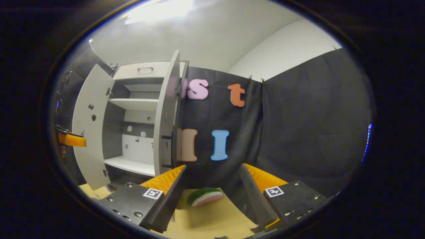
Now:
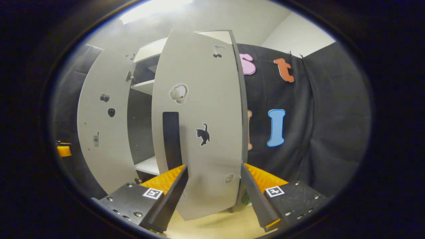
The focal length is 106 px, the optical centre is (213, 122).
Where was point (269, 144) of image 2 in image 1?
[212, 158]
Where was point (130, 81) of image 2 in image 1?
[109, 95]
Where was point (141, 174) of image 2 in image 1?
[108, 167]
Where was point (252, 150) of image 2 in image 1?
[197, 161]
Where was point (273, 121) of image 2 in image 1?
[216, 140]
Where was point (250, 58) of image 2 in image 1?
[206, 84]
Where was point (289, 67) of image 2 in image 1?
[242, 92]
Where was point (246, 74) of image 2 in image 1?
[198, 99]
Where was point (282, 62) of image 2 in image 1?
[237, 87]
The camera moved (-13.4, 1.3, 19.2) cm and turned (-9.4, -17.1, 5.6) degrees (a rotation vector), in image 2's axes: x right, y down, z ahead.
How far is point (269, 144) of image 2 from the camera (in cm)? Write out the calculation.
Match in image 1: (212, 158)
Lens distortion: too large to triangulate
Depth by eye ~ 71.3 cm
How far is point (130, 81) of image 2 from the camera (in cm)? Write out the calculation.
Match in image 1: (109, 95)
Lens distortion: too large to triangulate
Depth by eye ~ 35.9 cm
